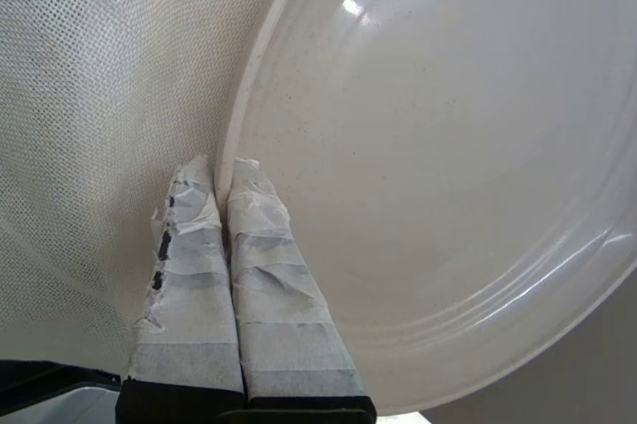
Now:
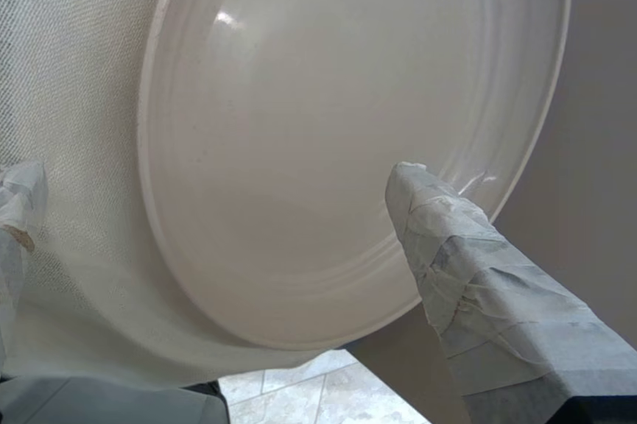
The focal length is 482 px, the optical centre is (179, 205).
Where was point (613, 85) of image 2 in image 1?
out of view
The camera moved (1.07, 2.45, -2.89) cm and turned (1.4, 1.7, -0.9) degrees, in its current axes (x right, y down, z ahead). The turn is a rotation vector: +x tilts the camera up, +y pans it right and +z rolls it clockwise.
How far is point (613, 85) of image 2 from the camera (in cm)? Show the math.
Match in image 1: out of view, so can't triangulate
Depth: about 24.2 cm
